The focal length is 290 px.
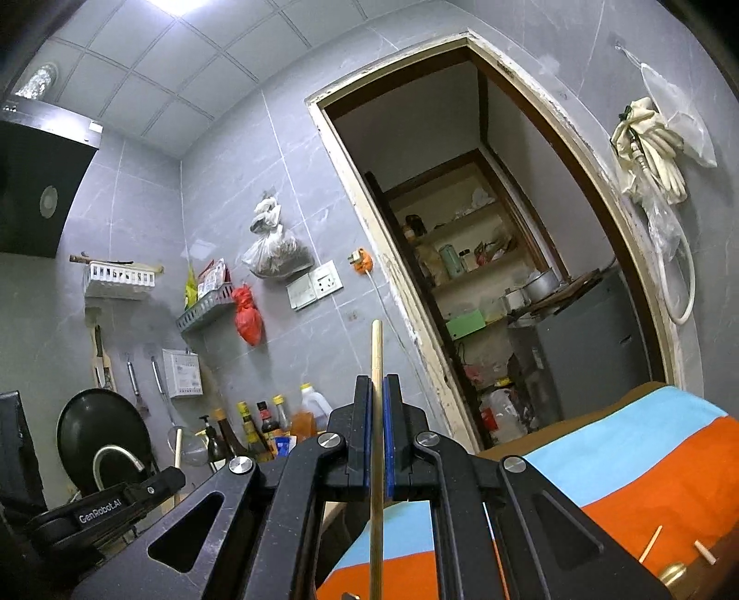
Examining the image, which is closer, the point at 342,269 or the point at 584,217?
the point at 342,269

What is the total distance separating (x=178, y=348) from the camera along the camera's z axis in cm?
84.3

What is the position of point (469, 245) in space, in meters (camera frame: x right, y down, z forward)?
(0.722, -0.487, 1.976)

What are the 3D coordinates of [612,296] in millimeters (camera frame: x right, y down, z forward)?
(977, -62, 844)

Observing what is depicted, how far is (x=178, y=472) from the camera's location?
0.151m

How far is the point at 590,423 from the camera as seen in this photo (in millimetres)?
313

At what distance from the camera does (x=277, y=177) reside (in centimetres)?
87.9

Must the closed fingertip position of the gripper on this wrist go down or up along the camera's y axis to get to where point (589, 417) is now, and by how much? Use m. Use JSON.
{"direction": "down", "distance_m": 0.131}

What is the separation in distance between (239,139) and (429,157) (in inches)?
55.11

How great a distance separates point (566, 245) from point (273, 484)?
1768mm

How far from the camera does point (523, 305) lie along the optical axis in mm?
1712

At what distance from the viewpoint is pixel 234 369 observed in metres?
0.906

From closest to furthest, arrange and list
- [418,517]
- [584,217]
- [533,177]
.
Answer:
[418,517], [584,217], [533,177]

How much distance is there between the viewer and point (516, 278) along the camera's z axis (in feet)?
6.114

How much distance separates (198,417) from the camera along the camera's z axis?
79.1cm

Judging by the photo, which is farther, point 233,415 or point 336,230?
point 233,415

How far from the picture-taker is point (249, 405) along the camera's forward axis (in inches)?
34.58

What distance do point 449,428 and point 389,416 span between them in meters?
0.684

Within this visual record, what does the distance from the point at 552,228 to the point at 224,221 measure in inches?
68.01

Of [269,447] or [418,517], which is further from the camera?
[269,447]

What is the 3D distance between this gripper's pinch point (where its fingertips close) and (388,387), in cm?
2.3

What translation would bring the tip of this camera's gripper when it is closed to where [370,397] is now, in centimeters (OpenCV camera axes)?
(-0.1, -0.5, -2.7)

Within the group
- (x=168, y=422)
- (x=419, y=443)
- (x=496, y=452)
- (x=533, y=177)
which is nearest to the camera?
(x=419, y=443)

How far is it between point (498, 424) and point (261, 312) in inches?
53.37

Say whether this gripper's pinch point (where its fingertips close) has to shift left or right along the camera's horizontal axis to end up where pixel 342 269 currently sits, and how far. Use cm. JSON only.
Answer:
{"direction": "left", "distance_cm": 8.3}

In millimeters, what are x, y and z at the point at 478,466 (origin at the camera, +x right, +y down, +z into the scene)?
(30, 44, 68)

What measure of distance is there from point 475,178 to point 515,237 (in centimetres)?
56.2
